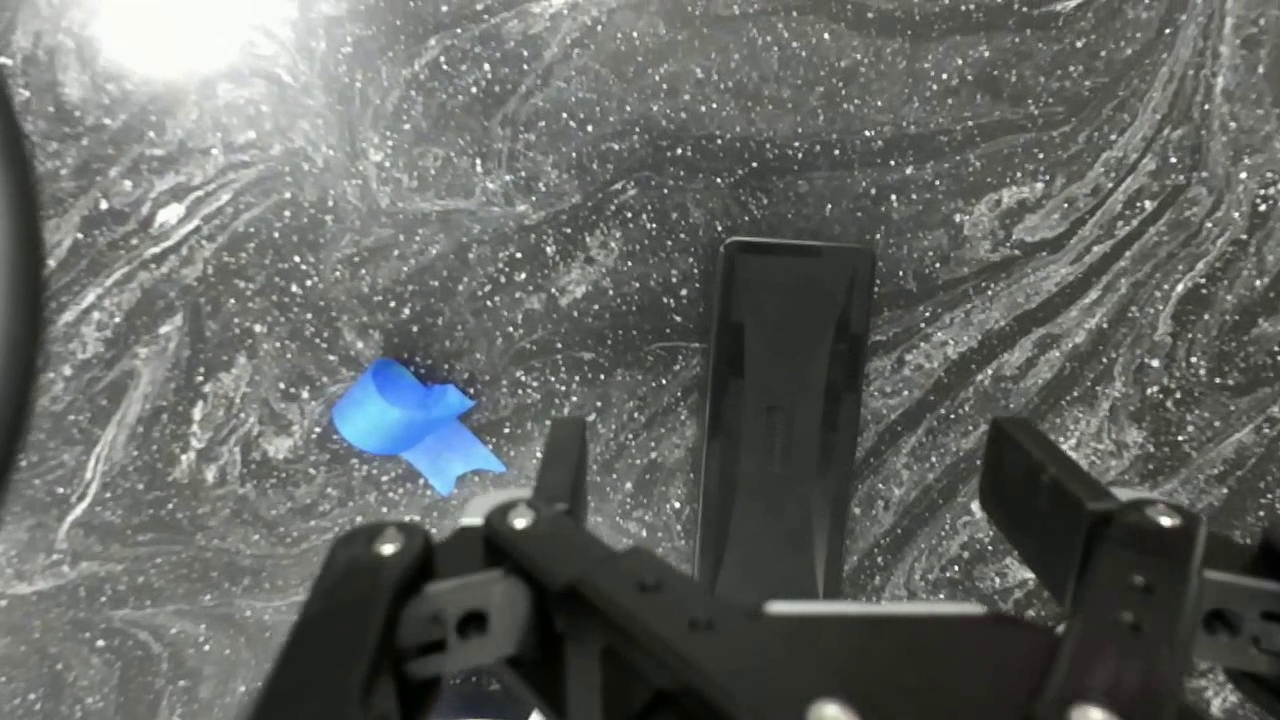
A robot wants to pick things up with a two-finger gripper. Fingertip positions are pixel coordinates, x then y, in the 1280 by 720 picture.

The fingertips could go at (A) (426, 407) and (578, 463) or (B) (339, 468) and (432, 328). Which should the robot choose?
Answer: B

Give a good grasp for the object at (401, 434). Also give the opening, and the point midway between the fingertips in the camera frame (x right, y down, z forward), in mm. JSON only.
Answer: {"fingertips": [[381, 471], [431, 347]], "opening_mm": 48, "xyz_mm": [-82, 17, 252]}

